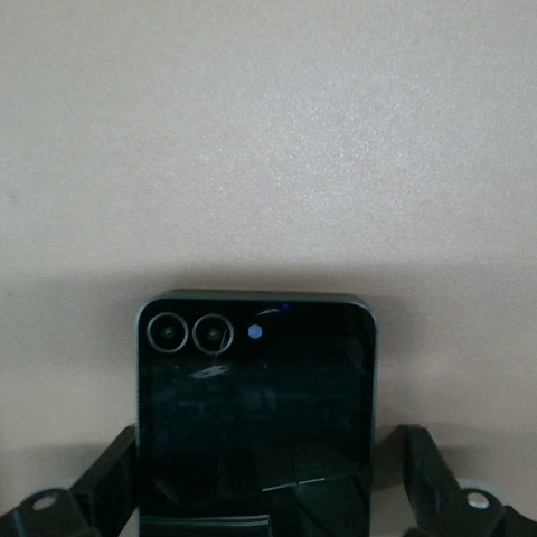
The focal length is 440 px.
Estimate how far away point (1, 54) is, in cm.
13.1
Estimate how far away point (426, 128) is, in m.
0.14
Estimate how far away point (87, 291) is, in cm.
13.9
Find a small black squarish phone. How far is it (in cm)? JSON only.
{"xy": [257, 380], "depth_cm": 12.6}
